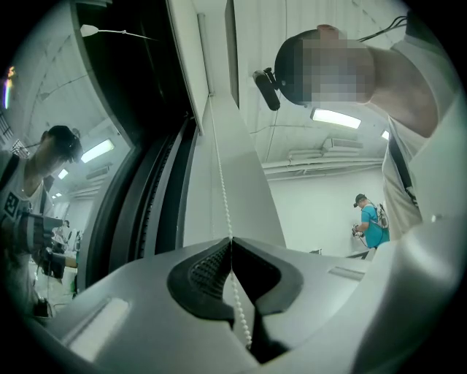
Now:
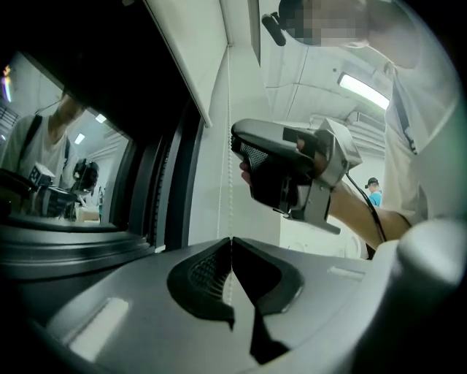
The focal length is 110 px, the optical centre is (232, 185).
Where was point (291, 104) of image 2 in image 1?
[269, 145]
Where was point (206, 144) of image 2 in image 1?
[192, 229]
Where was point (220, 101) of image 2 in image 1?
[204, 165]
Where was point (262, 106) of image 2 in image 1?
[253, 169]
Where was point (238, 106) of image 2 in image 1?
[226, 172]
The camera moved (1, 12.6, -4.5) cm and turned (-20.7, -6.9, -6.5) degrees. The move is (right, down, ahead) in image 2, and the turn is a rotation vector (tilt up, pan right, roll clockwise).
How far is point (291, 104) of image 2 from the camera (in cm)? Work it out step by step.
Match in image 1: (269, 145)
Lens distortion: too large to triangulate
Depth by eye ≈ 145.5 cm
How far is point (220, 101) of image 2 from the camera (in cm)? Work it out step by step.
Match in image 1: (204, 165)
Lens distortion: too large to triangulate
Depth by eye ≈ 35.9 cm
